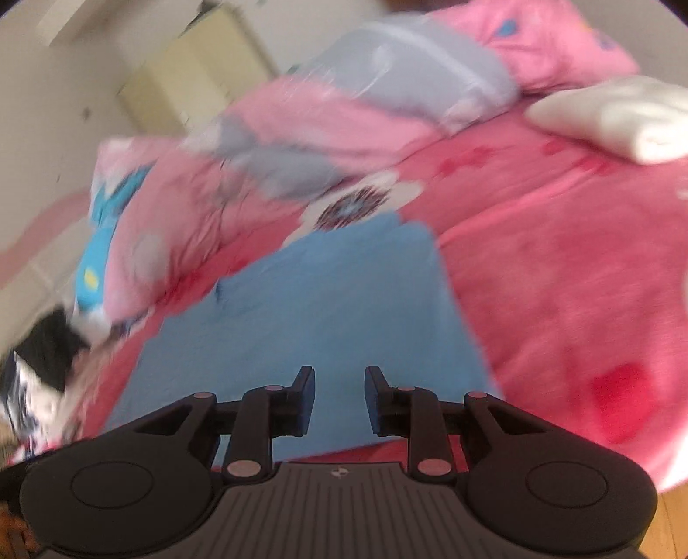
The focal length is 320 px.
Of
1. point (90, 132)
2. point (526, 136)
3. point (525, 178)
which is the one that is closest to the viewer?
point (525, 178)

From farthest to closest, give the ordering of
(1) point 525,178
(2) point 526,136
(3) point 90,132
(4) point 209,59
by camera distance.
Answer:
(4) point 209,59, (3) point 90,132, (2) point 526,136, (1) point 525,178

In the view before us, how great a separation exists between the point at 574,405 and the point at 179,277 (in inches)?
27.41

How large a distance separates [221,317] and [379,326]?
0.265 meters

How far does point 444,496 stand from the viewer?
0.046 metres

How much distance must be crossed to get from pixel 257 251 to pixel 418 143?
13.79 inches

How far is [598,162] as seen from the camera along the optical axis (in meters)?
0.285

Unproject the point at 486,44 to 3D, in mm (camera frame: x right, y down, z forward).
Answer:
(256, -428, 436)

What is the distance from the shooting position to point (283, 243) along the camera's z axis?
1.778 ft

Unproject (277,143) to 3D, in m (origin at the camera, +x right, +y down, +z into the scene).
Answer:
(-0.125, -0.258, 0.576)

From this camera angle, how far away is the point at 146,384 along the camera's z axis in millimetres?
382

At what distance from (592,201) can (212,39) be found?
7.643 ft

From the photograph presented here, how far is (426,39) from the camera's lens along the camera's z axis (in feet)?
1.421

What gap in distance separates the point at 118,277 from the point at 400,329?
0.633 meters

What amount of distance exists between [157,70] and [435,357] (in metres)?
2.455

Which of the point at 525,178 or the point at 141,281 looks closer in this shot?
the point at 525,178

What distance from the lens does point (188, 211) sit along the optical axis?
0.582 metres

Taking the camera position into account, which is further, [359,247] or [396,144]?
[396,144]

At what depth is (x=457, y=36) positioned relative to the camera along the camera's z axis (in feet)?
1.408

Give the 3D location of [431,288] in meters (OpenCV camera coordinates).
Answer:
(0.069, 0.007, 0.256)

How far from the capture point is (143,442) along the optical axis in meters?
0.056

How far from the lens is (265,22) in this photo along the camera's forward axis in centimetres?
185.7

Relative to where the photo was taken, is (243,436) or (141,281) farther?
(141,281)
